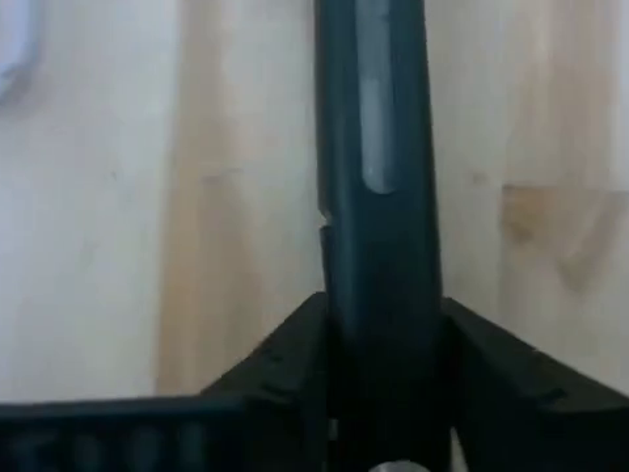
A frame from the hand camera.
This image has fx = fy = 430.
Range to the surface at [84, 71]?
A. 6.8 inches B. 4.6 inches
B. 4.6 inches

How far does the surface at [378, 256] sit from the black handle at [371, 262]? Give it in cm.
0.2 centimetres

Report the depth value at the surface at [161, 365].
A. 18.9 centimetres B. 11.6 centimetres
B. 11.6 centimetres

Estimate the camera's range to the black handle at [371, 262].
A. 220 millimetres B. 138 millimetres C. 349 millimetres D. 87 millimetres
D. 87 millimetres

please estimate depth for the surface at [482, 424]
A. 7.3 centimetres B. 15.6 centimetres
A. 7.3 centimetres

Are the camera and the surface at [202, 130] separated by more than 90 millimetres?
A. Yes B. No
A. Yes

